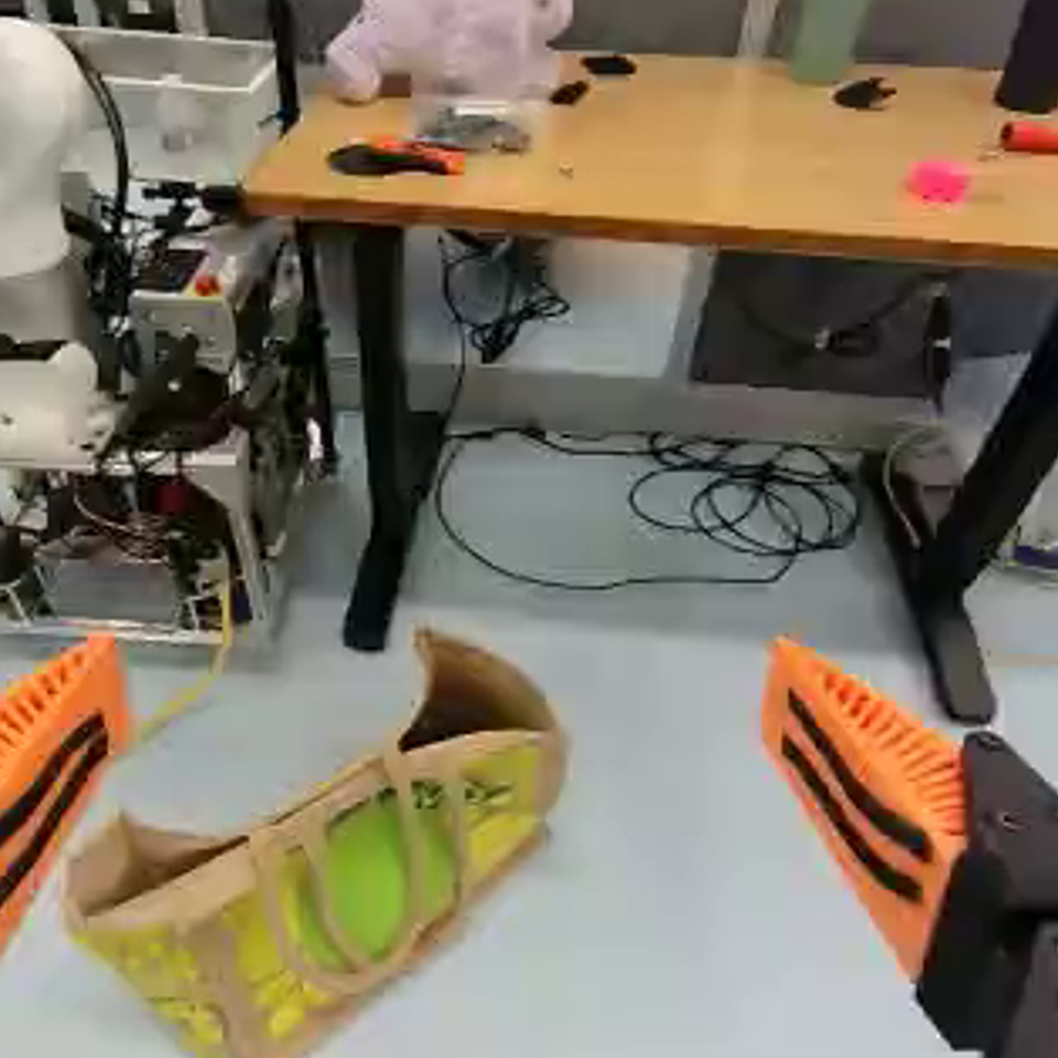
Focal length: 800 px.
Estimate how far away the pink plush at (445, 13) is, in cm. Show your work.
True size: about 26.4 cm
Edge pixels: (355, 13), (571, 13)
Size in pixels = 571 - 355 = 216 px
Distance from the camera = focal length * true size / size in pixels = 800 * 26.4 / 216 = 97.8 cm
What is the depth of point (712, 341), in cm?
151.6
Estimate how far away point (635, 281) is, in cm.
145.2
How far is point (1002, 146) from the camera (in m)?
0.894
